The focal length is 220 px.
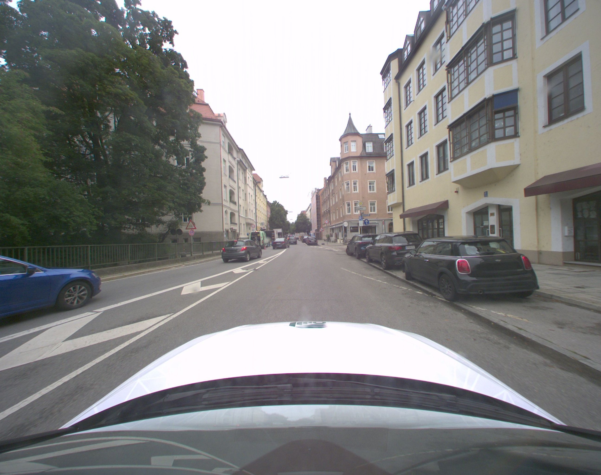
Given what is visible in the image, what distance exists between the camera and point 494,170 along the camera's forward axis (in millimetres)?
9689

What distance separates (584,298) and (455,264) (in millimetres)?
2360

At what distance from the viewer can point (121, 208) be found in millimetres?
16669

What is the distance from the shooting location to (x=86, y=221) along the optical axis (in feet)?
42.1

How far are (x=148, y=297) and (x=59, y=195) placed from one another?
1134 cm

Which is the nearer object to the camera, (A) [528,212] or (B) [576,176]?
(B) [576,176]

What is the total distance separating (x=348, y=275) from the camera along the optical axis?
28.8ft

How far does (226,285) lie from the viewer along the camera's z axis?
7261 mm

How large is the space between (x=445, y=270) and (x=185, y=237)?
3225 centimetres

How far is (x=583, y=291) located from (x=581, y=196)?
4.90 meters

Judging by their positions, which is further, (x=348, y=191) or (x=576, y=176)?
(x=348, y=191)

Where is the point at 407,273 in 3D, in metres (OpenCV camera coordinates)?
(3.40, 1.22, 7.45)

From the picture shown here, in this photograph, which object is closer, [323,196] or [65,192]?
[65,192]

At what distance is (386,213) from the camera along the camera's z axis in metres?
37.4

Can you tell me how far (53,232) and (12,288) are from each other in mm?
11399

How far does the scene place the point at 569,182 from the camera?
22.8 ft

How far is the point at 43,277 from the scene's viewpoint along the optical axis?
4.57 meters

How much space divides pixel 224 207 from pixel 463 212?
30.1 metres

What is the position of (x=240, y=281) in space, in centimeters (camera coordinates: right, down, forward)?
(-225, 158, 788)

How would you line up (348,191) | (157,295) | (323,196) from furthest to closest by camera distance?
(323,196) → (348,191) → (157,295)

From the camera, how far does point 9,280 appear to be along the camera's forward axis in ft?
13.5

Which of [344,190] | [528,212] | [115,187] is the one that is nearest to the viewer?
[528,212]

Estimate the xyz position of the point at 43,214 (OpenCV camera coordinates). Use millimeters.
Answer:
(-13636, -1119, 11756)
